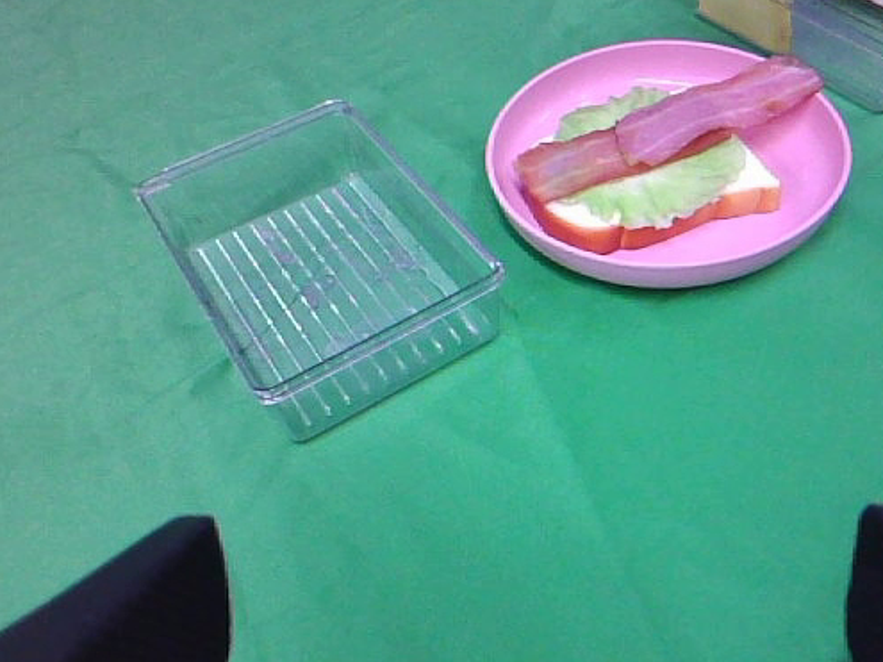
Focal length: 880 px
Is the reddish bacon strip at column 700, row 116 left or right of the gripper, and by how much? Close to 104 millimeters right.
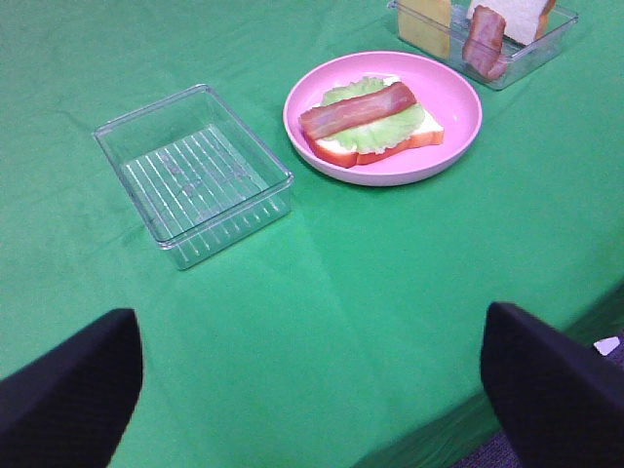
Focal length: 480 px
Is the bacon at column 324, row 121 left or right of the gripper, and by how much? Close to 21 millimeters right.
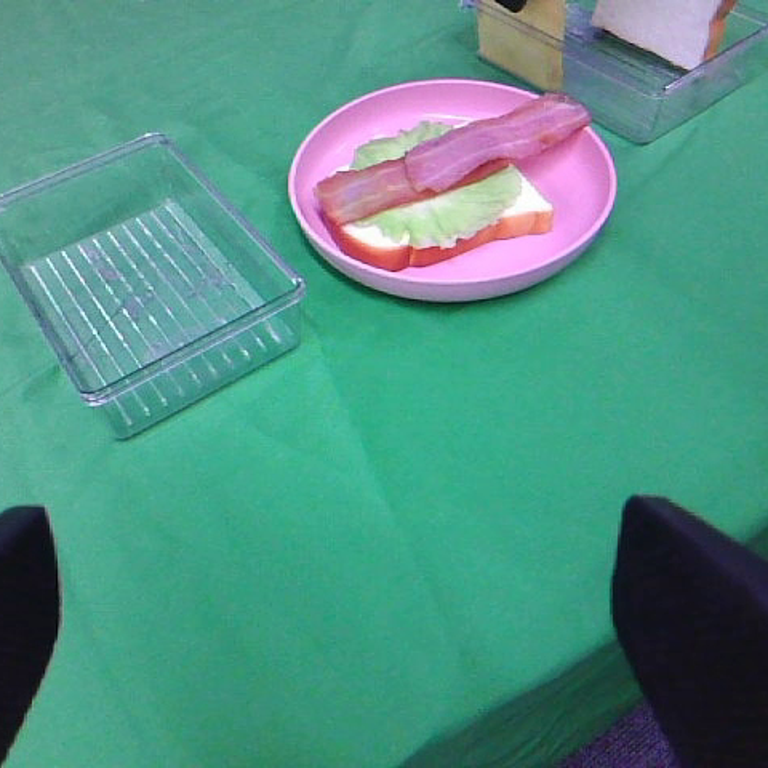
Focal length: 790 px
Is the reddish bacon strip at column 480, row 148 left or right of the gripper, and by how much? Close to 104 millimeters right.
